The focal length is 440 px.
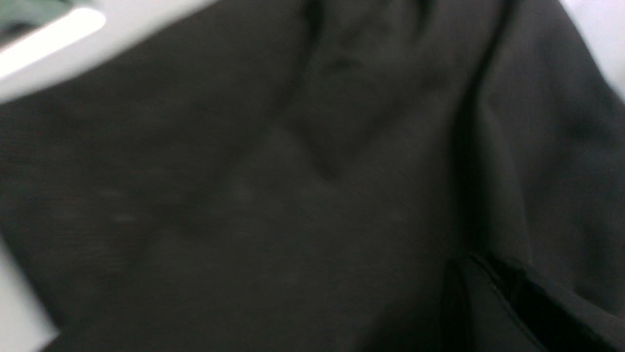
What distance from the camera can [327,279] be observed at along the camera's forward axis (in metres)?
0.192

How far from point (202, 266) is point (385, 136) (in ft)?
0.354

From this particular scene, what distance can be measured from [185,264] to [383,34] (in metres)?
0.159

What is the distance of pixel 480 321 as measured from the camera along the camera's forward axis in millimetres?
89

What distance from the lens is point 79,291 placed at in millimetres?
168

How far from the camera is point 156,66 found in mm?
203

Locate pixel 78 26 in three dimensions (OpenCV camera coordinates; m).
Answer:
(-0.109, -0.071, 0.204)

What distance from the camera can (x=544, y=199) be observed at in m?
0.239

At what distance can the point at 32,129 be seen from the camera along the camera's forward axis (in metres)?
0.181

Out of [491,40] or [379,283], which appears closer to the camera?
[379,283]

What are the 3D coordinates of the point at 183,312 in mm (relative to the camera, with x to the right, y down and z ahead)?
(-51, 51, 172)

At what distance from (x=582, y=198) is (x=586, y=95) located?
0.216 feet

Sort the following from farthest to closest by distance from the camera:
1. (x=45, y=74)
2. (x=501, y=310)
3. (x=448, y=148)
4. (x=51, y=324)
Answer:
(x=448, y=148)
(x=45, y=74)
(x=51, y=324)
(x=501, y=310)

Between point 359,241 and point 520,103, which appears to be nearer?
point 359,241

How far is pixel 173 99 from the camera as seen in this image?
0.659ft

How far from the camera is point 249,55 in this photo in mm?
217

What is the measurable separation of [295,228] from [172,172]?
5.9 cm

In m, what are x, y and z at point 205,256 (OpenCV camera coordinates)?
(-0.044, 0.031, 0.181)

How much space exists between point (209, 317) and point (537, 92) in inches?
8.54

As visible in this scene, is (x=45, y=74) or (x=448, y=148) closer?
(x=45, y=74)

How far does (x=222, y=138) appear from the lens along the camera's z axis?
0.201 m

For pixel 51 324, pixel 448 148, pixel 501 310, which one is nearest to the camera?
pixel 501 310

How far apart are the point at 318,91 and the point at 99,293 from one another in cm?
13.2
